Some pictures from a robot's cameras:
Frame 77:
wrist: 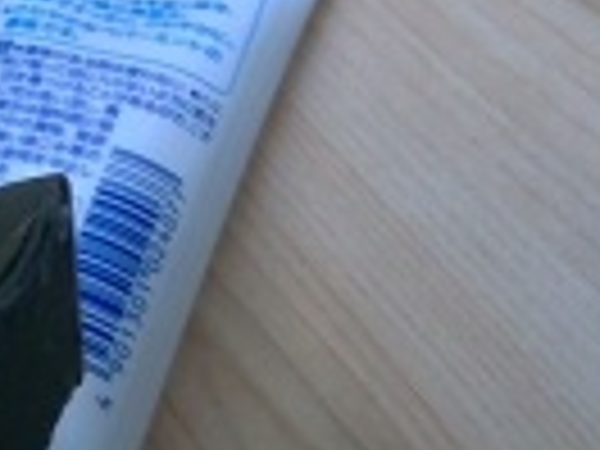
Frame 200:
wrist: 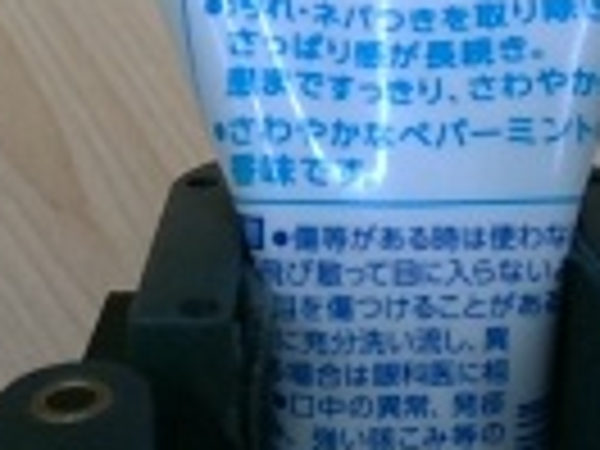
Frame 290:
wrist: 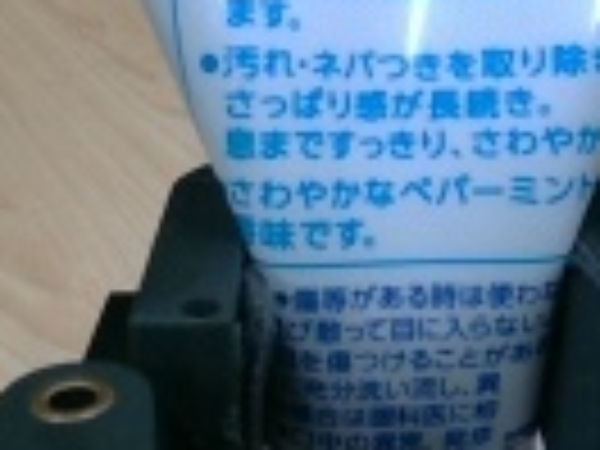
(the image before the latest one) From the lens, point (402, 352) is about 3 inches away.
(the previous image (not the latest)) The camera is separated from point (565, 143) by 3 inches.
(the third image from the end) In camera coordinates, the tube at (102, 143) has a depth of 5 inches.
